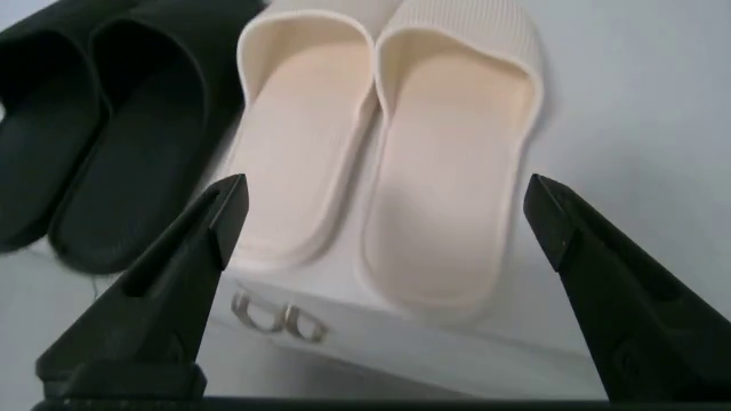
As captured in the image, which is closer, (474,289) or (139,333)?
(139,333)

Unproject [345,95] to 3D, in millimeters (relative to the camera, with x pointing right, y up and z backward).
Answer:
(-13, 79, -270)

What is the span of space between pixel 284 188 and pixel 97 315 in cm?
18.0

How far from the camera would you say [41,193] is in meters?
0.25

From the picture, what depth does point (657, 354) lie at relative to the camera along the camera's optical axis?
7.0 centimetres

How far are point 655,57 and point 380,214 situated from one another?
10.10 inches

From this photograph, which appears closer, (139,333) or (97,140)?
(139,333)

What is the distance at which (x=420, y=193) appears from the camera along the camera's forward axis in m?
0.24

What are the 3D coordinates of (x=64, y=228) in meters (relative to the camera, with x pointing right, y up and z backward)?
(-0.190, -0.015, -0.234)

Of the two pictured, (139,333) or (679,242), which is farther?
(679,242)

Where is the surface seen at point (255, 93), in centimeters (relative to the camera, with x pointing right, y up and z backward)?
(-7.7, 7.9, -26.3)

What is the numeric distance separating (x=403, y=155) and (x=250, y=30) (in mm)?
128

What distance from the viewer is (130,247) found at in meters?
0.23

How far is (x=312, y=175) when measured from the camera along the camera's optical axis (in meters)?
0.25

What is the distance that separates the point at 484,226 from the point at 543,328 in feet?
0.21

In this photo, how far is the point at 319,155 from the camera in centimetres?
25.8

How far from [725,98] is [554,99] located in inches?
4.72

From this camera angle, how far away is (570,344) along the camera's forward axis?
20.1cm

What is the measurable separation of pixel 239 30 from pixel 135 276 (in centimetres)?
24.7

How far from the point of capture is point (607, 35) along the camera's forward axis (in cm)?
30.6

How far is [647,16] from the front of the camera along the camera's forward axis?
1.032 feet
